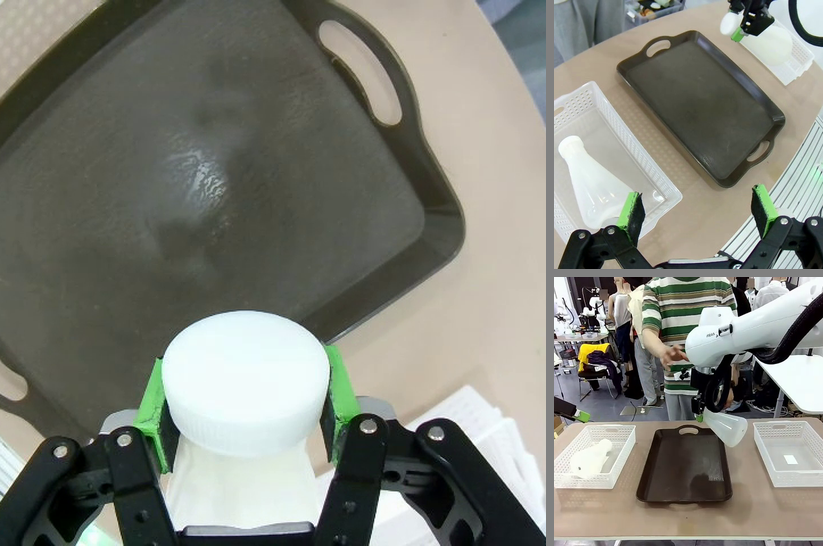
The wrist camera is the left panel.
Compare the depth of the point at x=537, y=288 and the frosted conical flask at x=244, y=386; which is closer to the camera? frosted conical flask at x=244, y=386
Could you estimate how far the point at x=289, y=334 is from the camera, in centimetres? 13.0
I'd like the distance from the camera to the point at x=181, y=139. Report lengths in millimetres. 268
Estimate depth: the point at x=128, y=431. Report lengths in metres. 0.099
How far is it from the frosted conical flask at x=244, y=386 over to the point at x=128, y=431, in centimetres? 3.4
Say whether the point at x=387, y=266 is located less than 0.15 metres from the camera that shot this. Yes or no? No
